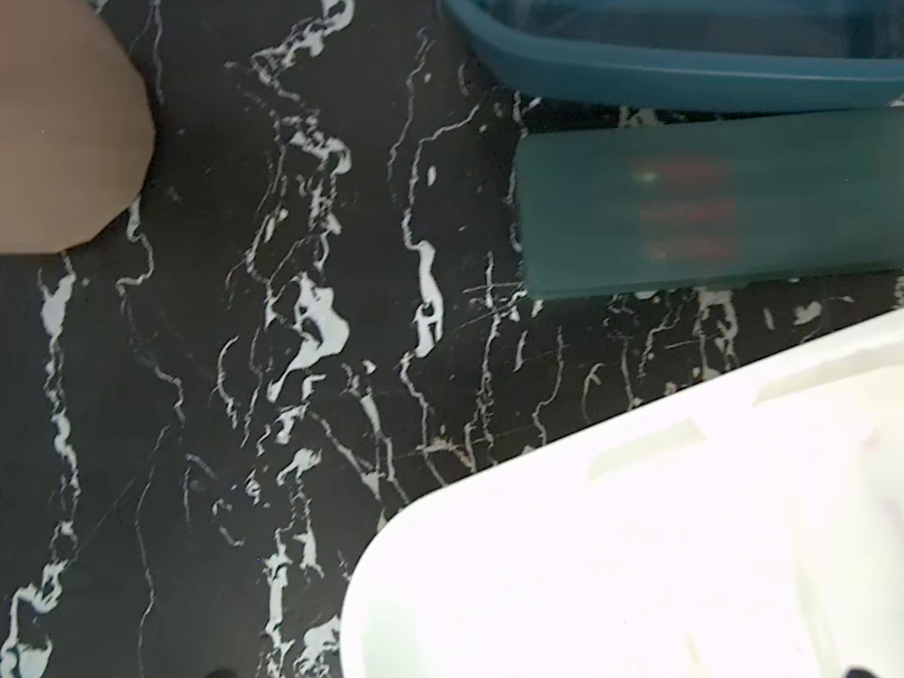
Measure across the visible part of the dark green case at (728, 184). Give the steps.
True size ≈ 7.1 cm
Edge pixels: (723, 119), (736, 284)
Apparent size = √((736 − 723)² + (284 − 119)²) = 166 px
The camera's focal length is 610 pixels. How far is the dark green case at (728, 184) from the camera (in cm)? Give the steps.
Depth = focal length × true size / apparent size = 610 × 7.1 / 166 = 26.1 cm
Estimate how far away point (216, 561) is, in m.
0.286
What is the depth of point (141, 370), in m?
0.289
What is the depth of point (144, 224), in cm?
29.3
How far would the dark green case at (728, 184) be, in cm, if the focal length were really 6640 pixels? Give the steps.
Depth = focal length × true size / apparent size = 6640 × 7.1 / 166 = 284.0 cm
